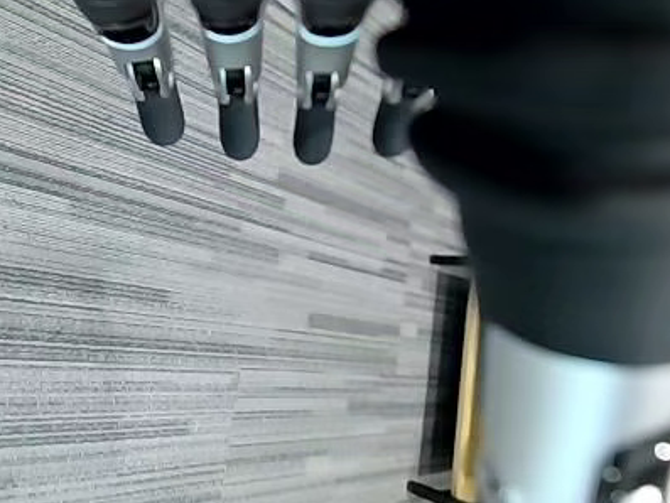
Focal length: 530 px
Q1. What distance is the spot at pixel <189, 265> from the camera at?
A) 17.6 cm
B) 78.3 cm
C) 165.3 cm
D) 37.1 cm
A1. B)

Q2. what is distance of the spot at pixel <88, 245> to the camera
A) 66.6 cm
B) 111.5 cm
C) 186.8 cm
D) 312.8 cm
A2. A)

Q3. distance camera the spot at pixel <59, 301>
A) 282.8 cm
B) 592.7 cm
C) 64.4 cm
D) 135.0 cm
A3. C)

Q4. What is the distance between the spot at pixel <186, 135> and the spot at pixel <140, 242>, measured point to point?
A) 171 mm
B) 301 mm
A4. A)

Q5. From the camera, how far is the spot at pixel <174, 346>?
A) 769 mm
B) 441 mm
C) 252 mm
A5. A)

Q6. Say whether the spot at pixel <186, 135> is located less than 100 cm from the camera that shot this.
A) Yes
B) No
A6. A)

